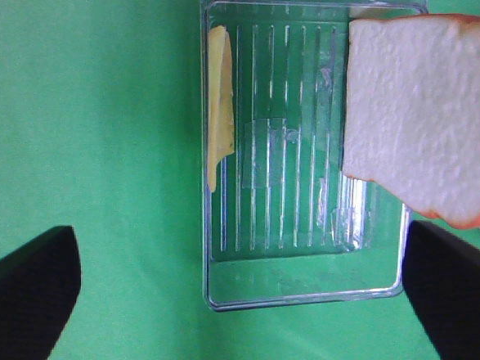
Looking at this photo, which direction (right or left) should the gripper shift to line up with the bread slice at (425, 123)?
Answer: right
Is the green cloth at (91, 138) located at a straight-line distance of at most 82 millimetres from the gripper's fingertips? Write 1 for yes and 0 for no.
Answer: 0
